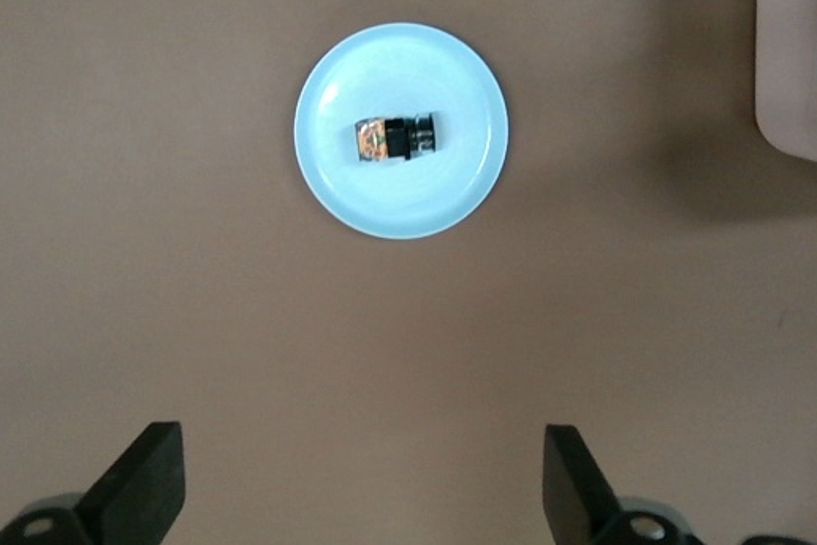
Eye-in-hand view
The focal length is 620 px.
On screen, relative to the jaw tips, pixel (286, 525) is lower.
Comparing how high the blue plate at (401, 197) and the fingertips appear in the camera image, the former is higher.
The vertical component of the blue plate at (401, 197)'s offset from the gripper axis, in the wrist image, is 2.1 inches up.
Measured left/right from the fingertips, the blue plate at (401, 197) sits 0.3 inches to the right.
